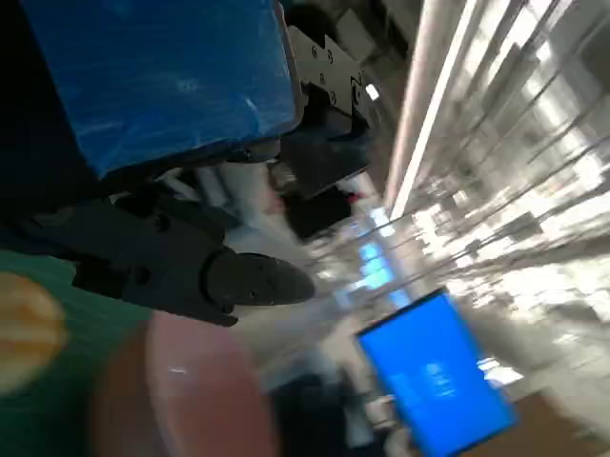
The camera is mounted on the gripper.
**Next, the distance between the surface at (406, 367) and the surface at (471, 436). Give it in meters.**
Somewhere around 0.303 m.

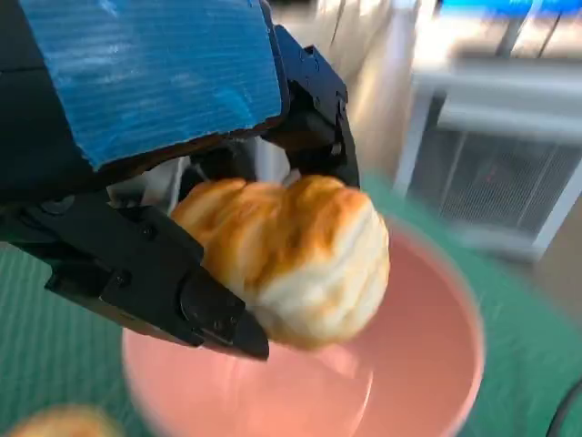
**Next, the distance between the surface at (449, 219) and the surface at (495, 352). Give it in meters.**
Somewhere around 0.966 m.

